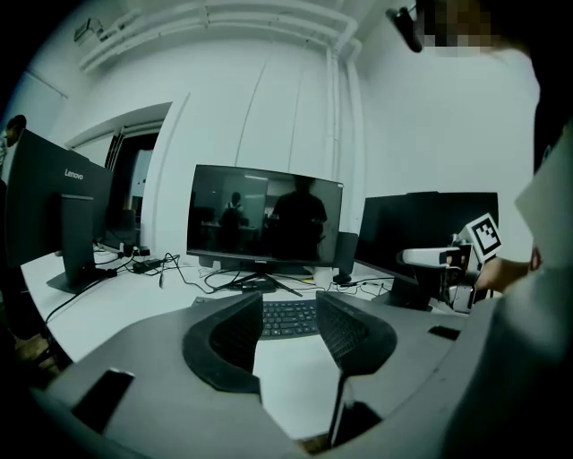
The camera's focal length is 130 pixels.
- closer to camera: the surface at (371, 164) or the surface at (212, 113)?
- the surface at (212, 113)
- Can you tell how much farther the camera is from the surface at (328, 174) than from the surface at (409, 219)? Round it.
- 27 centimeters
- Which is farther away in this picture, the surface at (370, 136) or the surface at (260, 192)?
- the surface at (370, 136)
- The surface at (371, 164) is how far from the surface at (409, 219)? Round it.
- 61 centimeters
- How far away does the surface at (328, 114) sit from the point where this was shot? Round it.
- 69 centimeters
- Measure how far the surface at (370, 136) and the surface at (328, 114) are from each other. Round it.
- 40 centimeters
